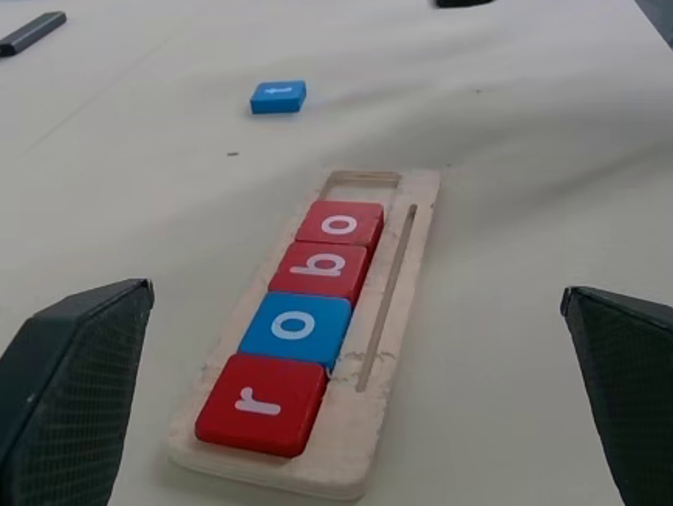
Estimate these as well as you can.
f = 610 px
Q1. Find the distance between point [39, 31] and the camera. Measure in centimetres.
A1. 60.8

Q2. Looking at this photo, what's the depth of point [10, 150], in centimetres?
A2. 39.0

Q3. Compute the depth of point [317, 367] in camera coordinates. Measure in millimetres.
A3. 196

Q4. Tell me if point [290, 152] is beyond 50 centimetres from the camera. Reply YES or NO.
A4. NO

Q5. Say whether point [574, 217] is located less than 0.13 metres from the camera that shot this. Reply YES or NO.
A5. NO

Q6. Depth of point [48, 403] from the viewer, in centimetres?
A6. 6.3

